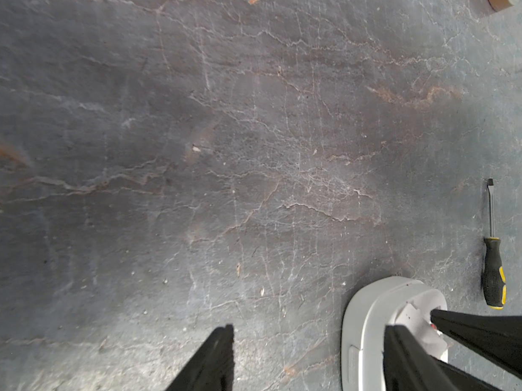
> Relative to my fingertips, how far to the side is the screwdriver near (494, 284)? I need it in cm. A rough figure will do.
right by 24
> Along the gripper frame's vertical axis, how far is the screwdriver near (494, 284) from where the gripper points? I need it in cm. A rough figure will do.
down by 18
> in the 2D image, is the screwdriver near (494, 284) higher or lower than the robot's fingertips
higher
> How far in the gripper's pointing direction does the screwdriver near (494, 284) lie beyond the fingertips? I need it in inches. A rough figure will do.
8
